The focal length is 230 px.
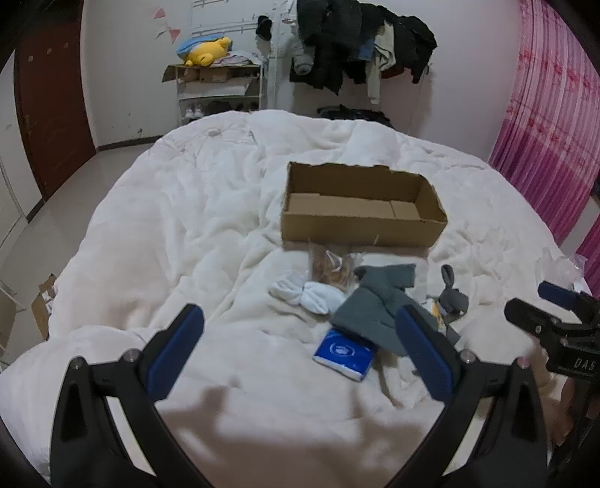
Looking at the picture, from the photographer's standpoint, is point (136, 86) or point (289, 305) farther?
point (136, 86)

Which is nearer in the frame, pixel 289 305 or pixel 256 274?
pixel 289 305

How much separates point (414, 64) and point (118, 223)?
2072 millimetres

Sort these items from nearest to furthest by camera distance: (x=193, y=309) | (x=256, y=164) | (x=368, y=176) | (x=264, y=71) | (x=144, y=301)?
(x=193, y=309) < (x=144, y=301) < (x=368, y=176) < (x=256, y=164) < (x=264, y=71)

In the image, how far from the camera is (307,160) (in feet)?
1.805

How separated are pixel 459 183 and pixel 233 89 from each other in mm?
1696

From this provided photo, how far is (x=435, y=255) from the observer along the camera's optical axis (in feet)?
1.271

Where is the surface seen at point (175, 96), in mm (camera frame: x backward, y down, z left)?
(-1768, -1503, 1252)

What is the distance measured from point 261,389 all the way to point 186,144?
695 mm

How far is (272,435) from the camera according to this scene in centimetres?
12.2

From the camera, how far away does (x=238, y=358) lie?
19.0 centimetres

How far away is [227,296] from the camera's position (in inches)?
12.47

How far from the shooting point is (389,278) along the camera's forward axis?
23.9cm

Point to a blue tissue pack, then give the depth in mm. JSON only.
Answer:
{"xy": [343, 353], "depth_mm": 209}

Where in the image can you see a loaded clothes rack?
(356, 41)

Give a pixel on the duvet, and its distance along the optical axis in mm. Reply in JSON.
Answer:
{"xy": [188, 225], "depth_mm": 407}

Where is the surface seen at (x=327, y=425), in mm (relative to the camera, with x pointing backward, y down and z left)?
(-154, 161, -27)

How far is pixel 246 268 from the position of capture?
13.87 inches

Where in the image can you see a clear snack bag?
(332, 267)

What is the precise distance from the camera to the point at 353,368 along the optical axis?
0.192 m

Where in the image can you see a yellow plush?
(208,53)

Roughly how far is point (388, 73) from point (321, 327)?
197.5 cm

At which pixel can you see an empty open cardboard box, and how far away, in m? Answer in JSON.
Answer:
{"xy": [360, 229], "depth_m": 0.319}
